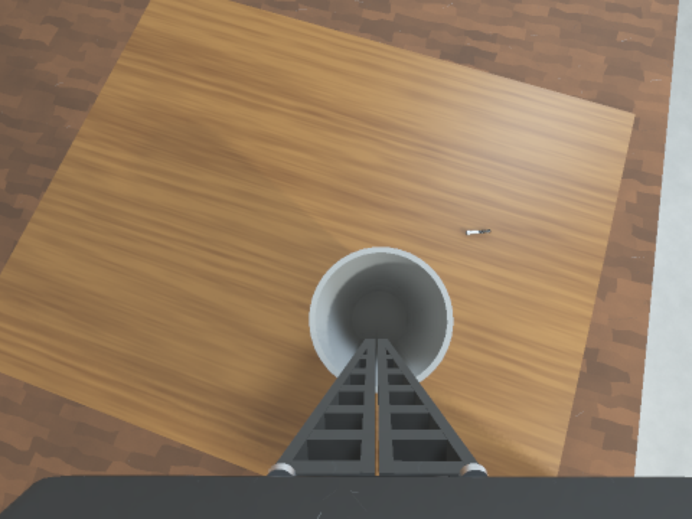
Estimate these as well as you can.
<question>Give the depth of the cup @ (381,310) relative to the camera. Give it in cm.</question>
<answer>27.2 cm.</answer>
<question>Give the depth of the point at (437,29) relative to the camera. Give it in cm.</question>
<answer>32.2 cm.</answer>
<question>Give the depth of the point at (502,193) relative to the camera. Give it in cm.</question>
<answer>28.5 cm.</answer>
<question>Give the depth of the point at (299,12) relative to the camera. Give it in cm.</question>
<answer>34.0 cm.</answer>
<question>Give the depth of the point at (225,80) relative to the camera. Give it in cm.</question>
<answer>33.2 cm.</answer>
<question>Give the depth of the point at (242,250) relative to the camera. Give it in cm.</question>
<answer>29.8 cm.</answer>
